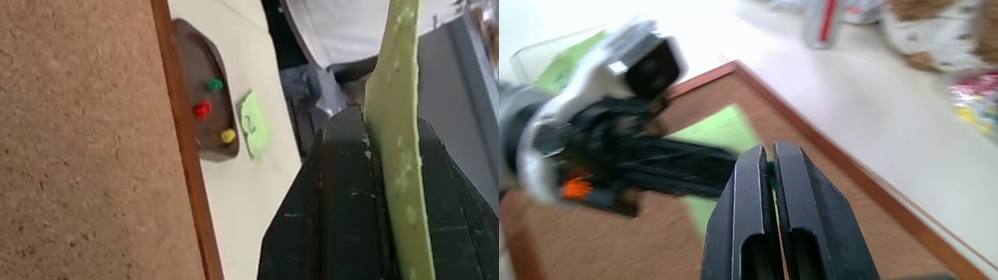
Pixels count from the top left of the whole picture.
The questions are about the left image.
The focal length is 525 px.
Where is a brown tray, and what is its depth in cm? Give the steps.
Pixel: (197, 62)
Endpoints: (194, 26), (222, 159)
Size in pixels = √((222 - 194)² + (159 - 26)²) = 136 px
Actual size ≈ 9.2 cm
Depth = focal length × actual size / size in pixels = 525 × 9.2 / 136 = 35.5 cm
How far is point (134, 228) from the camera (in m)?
0.21
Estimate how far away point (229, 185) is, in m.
0.36
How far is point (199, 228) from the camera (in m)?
0.27
